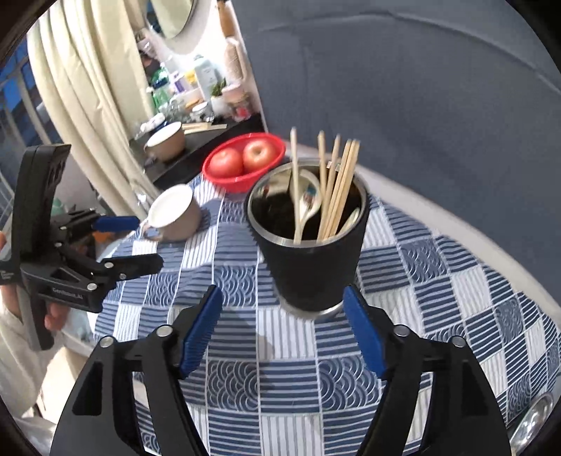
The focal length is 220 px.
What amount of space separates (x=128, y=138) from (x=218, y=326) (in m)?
0.973

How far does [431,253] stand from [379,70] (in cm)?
29.9

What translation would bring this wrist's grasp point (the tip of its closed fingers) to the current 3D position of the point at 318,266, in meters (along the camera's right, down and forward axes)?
(0.029, -0.011, 0.036)

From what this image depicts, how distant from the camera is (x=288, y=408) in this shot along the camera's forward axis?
19.7 cm

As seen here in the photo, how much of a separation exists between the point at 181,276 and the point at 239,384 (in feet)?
0.668

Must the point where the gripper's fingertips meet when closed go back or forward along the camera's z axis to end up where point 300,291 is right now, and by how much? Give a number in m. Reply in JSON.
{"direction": "forward", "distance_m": 0.080}

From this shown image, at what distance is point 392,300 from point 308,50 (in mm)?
444

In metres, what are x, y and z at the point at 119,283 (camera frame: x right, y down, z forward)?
(-0.339, 0.107, 0.353)

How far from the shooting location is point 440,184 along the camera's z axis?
11.49 inches

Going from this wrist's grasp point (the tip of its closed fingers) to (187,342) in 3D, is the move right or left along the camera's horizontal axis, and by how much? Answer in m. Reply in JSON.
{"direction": "left", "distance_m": 0.038}

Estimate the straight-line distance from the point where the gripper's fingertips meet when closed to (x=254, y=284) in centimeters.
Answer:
19.1

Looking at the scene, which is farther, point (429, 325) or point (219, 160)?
point (219, 160)

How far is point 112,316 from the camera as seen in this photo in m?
0.308

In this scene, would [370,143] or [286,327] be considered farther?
[370,143]

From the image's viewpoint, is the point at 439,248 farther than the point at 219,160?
No

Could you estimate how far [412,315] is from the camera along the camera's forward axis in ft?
0.776

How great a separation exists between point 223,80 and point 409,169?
0.569 metres

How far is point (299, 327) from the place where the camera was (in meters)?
0.263

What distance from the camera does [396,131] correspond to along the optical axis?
297 mm

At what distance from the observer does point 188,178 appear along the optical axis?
1.678 feet

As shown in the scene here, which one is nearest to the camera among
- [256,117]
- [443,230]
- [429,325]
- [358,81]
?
[429,325]

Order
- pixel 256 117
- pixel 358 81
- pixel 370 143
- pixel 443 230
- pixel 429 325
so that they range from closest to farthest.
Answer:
pixel 429 325 → pixel 358 81 → pixel 443 230 → pixel 370 143 → pixel 256 117

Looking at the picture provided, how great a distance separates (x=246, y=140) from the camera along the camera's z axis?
488 millimetres

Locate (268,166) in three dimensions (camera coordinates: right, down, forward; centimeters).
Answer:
(-2.2, -12.3, 38.5)

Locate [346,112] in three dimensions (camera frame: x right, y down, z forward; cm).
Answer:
(12.6, -22.8, 34.8)

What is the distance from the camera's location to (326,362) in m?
0.227

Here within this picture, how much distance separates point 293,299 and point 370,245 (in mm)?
155
